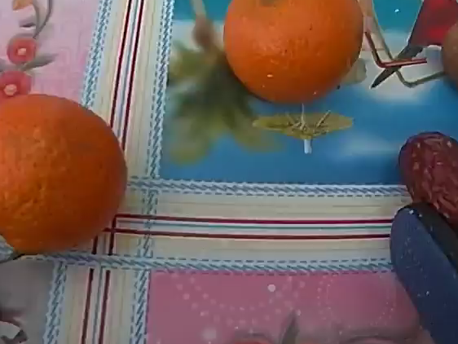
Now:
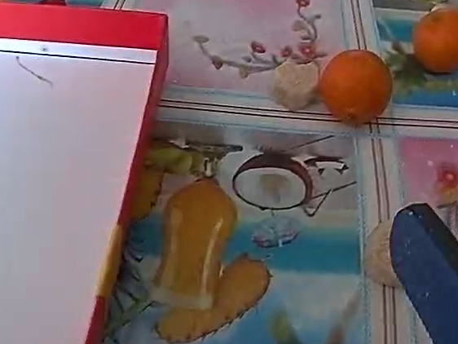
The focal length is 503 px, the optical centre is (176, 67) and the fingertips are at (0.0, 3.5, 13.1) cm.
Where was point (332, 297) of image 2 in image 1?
out of view
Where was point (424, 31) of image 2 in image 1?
[244, 19]
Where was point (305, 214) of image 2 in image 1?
out of view
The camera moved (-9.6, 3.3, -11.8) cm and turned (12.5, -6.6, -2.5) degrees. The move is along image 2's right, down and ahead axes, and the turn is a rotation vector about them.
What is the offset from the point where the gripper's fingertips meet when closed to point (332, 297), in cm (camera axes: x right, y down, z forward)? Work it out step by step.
In image 1: out of view, so can't triangulate
Estimated depth: about 15.6 cm
Right of the camera: about 5.4 cm
Down from the camera: about 8.0 cm
From the fingertips = (right, down, depth) - fingertips = (5.4, 8.0, 15.6) - (0.0, 3.5, 13.1) = (5.4, 4.5, 2.5) cm
Between the fingers? no
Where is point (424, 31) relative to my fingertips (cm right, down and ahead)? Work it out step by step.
In image 1: (244, 19)
Lens distortion: too large to triangulate
Estimated depth: about 23.0 cm
Right of the camera: about 12.4 cm
Down from the camera: about -1.8 cm
From the fingertips = (right, down, depth) - fingertips = (12.4, -1.8, 23.0) - (0.0, 3.5, 13.1) = (12.4, -5.3, 9.9) cm
Between the fingers? no
